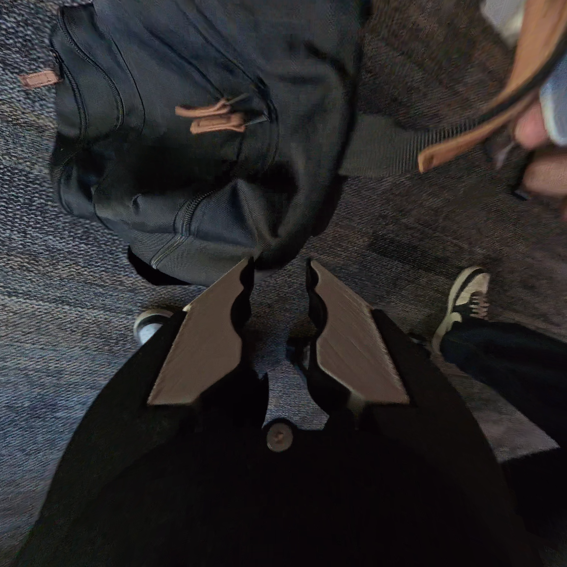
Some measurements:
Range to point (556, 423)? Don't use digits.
four hundred three millimetres

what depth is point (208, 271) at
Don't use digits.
one hundred eighty-seven millimetres

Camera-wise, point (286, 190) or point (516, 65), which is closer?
point (516, 65)

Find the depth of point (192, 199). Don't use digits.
one hundred seventy-one millimetres

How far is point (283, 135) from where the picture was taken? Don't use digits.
one hundred fifty-three millimetres

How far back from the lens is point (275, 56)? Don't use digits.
one hundred thirty-nine millimetres

